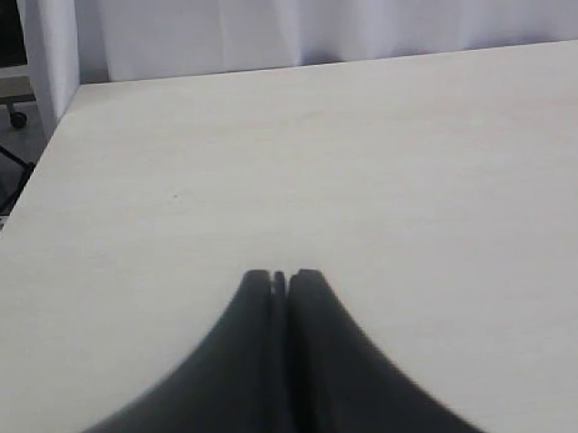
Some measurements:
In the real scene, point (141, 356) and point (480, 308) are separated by 19.7 centimetres, point to point.
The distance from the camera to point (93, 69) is 68.4 centimetres.
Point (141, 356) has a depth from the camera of 36.0 centimetres.
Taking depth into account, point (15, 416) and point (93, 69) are 44.5 centimetres apart.
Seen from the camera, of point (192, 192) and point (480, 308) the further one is point (192, 192).
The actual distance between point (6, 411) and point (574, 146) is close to 43.8 centimetres.
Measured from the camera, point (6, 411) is 34.3 centimetres away.
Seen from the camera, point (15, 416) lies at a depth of 33.9 centimetres.
